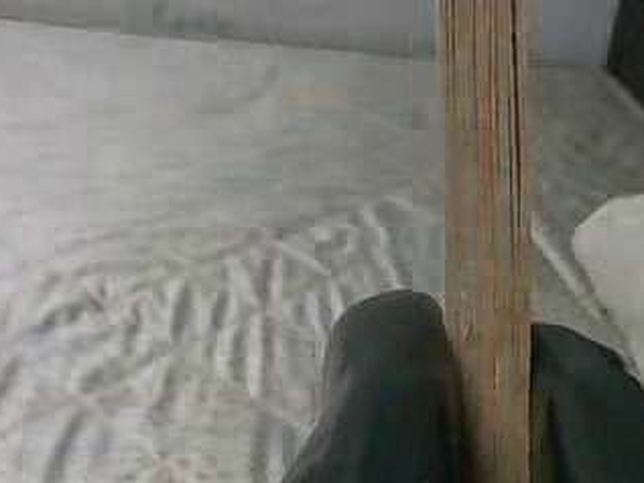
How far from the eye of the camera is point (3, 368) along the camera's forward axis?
681 mm

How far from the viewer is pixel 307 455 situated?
0.244ft

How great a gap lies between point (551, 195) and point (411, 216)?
0.688ft

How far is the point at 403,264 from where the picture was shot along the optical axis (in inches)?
34.24

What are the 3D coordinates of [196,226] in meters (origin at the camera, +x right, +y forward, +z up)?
(-0.130, 0.899, 0.015)

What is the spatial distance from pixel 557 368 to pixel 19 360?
675 mm

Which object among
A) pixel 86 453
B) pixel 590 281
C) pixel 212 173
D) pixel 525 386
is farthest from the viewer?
pixel 212 173

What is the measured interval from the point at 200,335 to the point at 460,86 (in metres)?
0.67

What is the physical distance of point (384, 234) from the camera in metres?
0.92

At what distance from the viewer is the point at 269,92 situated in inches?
49.21

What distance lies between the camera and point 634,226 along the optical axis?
79.8 centimetres

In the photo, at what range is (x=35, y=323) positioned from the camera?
0.74 meters

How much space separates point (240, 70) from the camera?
1.32 meters

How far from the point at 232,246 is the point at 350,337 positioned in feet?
2.57

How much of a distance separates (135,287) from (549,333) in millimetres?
735

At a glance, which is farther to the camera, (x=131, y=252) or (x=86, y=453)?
(x=131, y=252)

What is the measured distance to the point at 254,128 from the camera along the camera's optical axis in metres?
1.13

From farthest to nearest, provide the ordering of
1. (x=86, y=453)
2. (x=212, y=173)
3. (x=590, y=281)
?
(x=212, y=173) > (x=590, y=281) > (x=86, y=453)

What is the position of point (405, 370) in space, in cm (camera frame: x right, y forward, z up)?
(0.8, 7.5, -1.2)

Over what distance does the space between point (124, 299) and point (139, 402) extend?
5.64 inches

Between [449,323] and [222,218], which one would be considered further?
[222,218]

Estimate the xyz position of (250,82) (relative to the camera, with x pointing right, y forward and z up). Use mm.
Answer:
(-102, 1275, 237)

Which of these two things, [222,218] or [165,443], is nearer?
[165,443]
